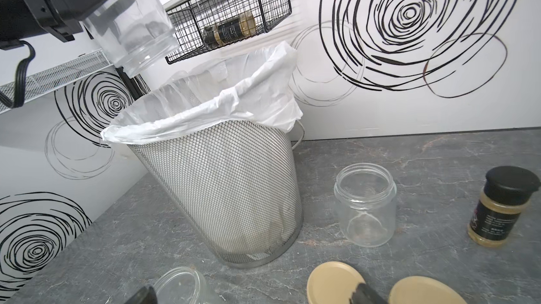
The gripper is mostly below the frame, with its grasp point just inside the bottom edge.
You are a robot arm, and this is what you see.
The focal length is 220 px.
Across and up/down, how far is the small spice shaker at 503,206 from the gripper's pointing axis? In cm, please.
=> right by 29.2 cm, down by 6.2 cm
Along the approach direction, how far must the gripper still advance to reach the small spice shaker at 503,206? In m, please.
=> about 0.152 m
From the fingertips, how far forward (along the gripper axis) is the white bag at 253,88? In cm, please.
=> about 18.4 cm
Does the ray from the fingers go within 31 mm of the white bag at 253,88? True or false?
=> false
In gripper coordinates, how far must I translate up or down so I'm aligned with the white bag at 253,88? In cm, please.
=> up by 5.8 cm
